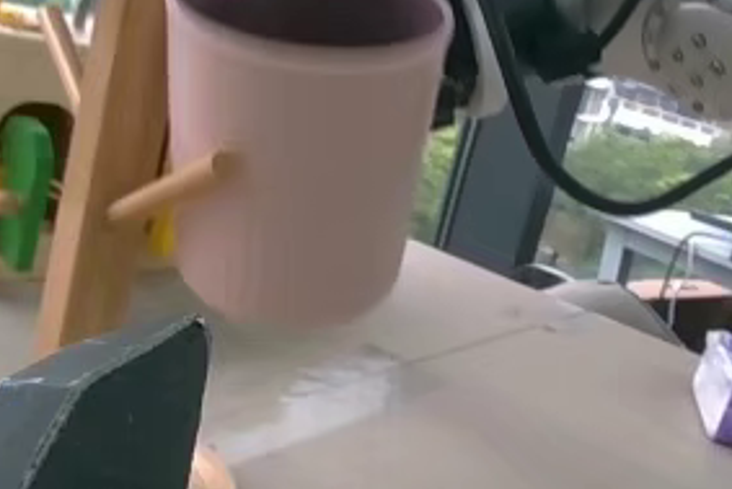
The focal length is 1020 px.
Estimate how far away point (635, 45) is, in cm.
41.0
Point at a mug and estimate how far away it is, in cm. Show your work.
Location: (293, 128)
Edge pixels: (172, 137), (428, 137)
Apparent size = 428 − 172 = 256 px
Real size ≈ 7.1 cm
Distance = focal length × real size / apparent size = 1020 × 7.1 / 256 = 28.3 cm
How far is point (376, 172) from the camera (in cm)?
28.4
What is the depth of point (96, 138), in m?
0.277
